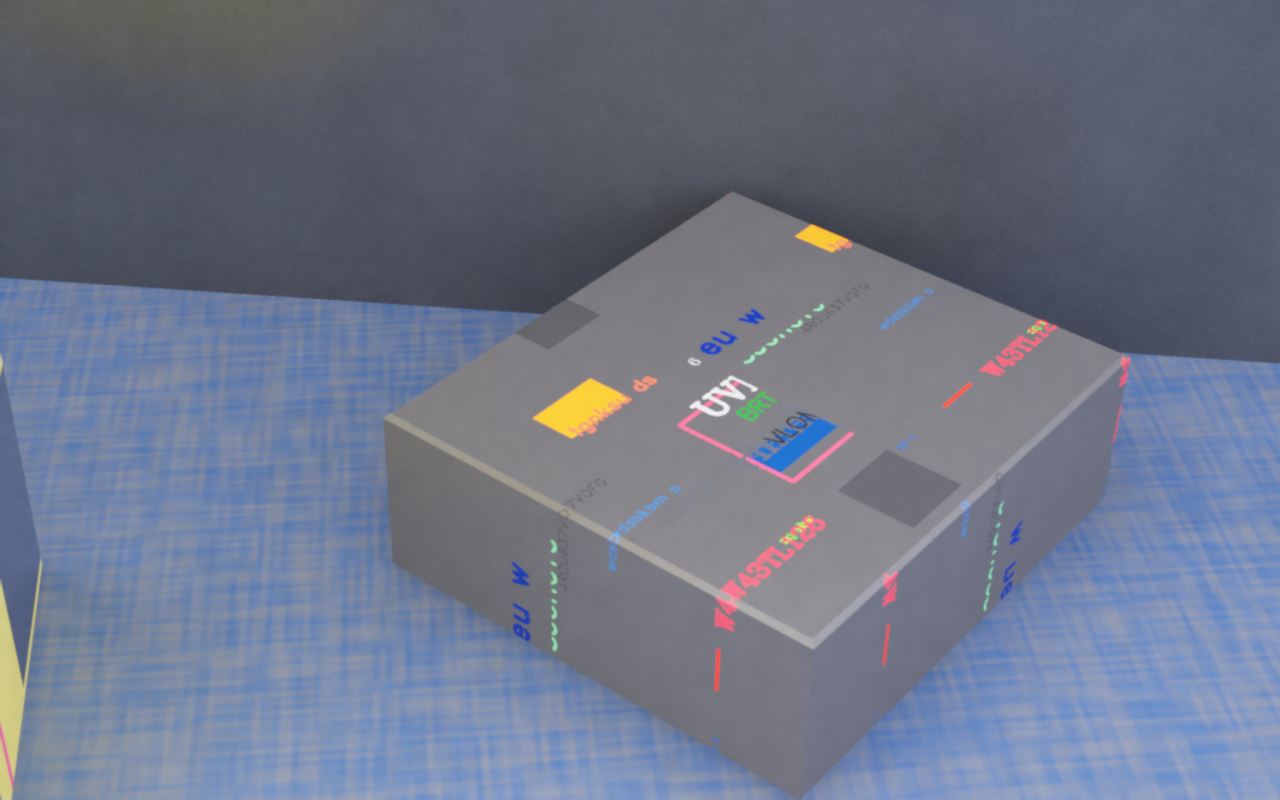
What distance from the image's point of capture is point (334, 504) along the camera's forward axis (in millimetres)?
338

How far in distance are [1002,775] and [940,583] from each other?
28 mm

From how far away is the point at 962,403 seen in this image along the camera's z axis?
313 mm

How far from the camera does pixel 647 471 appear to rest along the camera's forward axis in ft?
0.980

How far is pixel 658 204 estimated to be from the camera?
0.367 meters

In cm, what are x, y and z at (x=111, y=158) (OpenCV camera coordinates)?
(-9.4, -4.3, 37.2)

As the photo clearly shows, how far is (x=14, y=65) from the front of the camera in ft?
1.190

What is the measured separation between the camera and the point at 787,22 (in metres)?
0.345

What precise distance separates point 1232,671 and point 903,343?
0.069 meters

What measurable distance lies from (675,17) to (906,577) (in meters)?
0.110

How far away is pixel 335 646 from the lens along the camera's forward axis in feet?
1.021

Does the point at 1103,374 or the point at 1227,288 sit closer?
the point at 1103,374

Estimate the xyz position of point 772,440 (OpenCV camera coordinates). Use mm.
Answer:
(19, 6, 305)

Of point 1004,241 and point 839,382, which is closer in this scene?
point 839,382

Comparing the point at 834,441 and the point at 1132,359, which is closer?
the point at 834,441

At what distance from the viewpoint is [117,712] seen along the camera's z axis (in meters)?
0.299

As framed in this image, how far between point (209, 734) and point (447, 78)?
12.2cm
